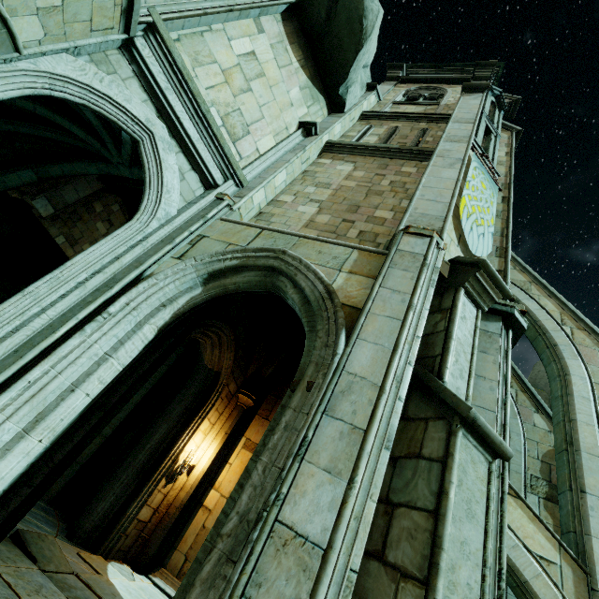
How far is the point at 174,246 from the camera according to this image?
214 inches

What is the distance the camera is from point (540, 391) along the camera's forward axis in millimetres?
18688

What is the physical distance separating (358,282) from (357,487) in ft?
8.88

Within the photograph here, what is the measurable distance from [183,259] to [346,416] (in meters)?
3.84

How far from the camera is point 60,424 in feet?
12.0

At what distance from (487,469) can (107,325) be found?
497cm

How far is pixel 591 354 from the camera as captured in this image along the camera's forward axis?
9.20m

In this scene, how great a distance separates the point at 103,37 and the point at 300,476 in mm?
6988

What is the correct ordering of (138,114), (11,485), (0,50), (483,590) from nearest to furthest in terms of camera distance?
(483,590), (11,485), (0,50), (138,114)

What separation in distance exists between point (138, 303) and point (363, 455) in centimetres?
378

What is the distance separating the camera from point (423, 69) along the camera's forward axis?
19766 mm

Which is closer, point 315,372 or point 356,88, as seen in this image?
point 315,372

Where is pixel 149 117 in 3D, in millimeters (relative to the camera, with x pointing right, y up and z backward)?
(-2804, 3398, -5590)

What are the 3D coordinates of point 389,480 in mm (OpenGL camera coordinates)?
(947, -1899, -3141)

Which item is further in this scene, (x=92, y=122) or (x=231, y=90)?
(x=92, y=122)

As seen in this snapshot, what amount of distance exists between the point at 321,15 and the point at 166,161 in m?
7.49

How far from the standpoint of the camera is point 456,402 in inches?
123

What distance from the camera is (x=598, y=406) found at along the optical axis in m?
8.03

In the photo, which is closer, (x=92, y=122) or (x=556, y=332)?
(x=92, y=122)

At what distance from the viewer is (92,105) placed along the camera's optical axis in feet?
16.5

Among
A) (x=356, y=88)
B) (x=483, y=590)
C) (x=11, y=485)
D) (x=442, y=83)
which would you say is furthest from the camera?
(x=442, y=83)

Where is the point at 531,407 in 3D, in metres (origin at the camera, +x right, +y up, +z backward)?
(9.55, -4.46, -12.35)

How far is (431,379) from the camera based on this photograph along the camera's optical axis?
3602 millimetres
